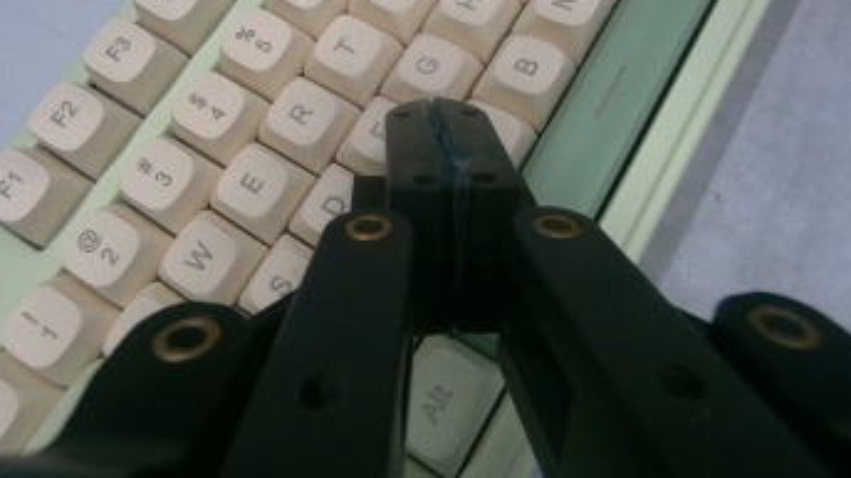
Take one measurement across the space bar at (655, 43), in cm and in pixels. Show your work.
Physical size: about 1.7 cm
Edges: (611, 19), (680, 57)
Size in pixels = sqrt((680 - 611)^2 + (57 - 19)^2) = 79 px
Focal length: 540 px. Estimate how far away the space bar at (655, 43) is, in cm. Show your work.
Depth = focal length * physical size / size in pixels = 540 * 1.7 / 79 = 11.6 cm
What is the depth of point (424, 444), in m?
0.095
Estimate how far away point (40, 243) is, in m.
0.121
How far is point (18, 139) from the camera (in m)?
0.124
